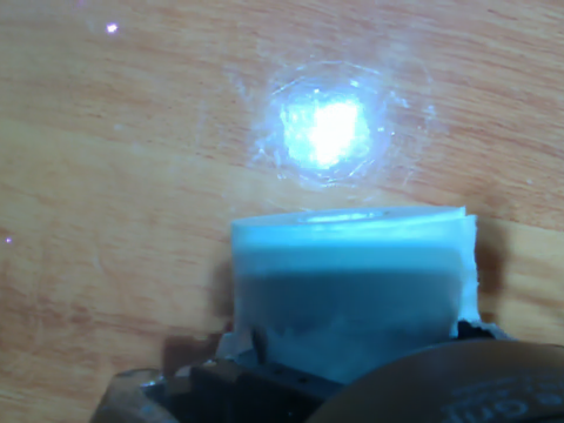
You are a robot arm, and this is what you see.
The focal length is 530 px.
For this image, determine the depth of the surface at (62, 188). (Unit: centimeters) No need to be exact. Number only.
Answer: 26
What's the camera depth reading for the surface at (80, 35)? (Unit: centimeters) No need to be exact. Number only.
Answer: 25
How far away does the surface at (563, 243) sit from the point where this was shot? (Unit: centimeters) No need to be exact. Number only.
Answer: 26
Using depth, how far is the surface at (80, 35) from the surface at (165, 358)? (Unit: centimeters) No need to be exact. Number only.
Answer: 16
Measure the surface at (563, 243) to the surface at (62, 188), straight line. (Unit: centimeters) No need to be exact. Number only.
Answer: 24
